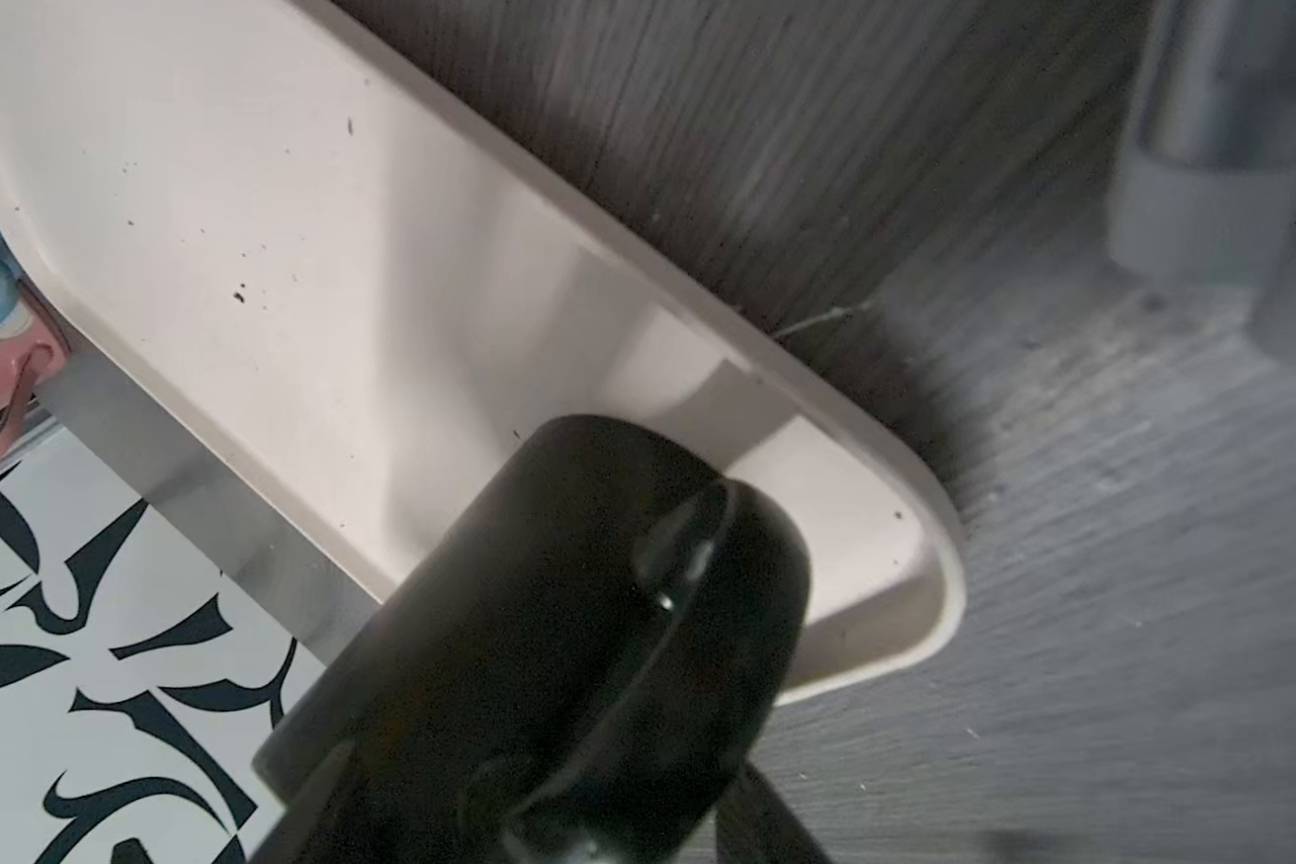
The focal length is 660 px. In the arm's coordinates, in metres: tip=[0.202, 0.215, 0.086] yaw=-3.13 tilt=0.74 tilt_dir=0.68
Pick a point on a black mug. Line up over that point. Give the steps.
Black mug: pixel (548, 697)
Going straight down, the gripper lands at: (767, 439)
Offset right in the picture ≈ -0.010 m
Offset up in the picture ≈ -0.014 m
Picture right, in the arm's axes = (cos(yaw), sin(yaw)) = (cos(-3.13), sin(-3.13)) = (-1.000, -0.012)
Picture up, in the arm's axes = (-sin(yaw), cos(yaw)) = (0.012, -1.000)
Move = offset right * picture right + offset up * picture up = -0.010 * (-1.000, -0.012) + (-0.014) * (0.012, -1.000) = (0.010, 0.014) m
Goal = tip + move = (0.202, 0.215) + (0.010, 0.014) = (0.212, 0.229) m
Length of the move = sqrt(0.010^2 + 0.014^2) = 0.017 m
Lined up to begin with (within 0.02 m)? 0.017 < 0.02, so yes
